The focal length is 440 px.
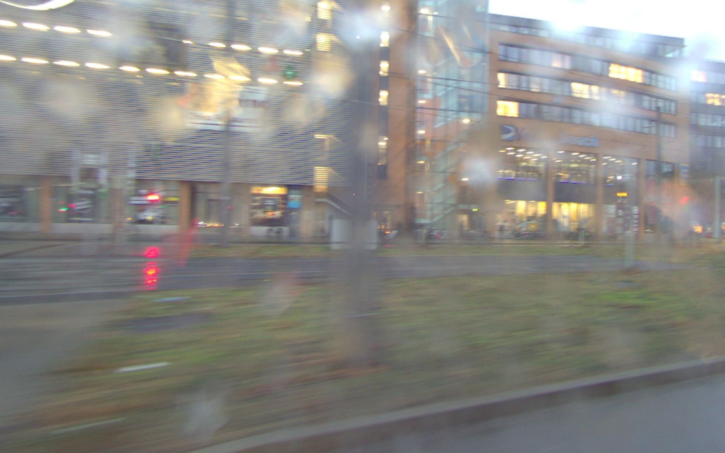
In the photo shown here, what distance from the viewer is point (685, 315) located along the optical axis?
6229mm

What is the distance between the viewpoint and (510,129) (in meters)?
50.9

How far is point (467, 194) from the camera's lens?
39.1 meters

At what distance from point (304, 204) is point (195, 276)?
31124 mm

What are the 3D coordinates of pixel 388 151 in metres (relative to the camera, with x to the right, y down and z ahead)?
(2.90, -7.89, 48.46)

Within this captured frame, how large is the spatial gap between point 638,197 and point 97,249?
203 feet

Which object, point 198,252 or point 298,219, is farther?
point 298,219

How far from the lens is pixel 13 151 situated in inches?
1466

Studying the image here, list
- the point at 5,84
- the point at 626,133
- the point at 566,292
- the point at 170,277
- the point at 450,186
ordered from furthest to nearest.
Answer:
the point at 626,133, the point at 450,186, the point at 5,84, the point at 170,277, the point at 566,292

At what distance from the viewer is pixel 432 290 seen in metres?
8.93

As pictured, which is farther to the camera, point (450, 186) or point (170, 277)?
point (450, 186)

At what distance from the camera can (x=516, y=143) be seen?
51711 mm

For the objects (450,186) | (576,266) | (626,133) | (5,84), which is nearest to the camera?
(576,266)

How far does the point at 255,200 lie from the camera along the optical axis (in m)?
40.9

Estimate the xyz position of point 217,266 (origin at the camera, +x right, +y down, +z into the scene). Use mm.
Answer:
(-3983, 1052, 12408)

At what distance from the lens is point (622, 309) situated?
7.10m

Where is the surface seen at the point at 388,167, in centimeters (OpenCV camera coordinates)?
(282, -625, 4847)

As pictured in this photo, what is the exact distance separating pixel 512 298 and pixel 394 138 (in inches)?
1645

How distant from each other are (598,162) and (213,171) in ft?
149

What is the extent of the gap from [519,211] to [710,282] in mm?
42966

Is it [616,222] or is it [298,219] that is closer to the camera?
[298,219]

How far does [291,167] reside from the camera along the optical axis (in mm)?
40746

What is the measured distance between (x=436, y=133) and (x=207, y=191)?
24.1 meters
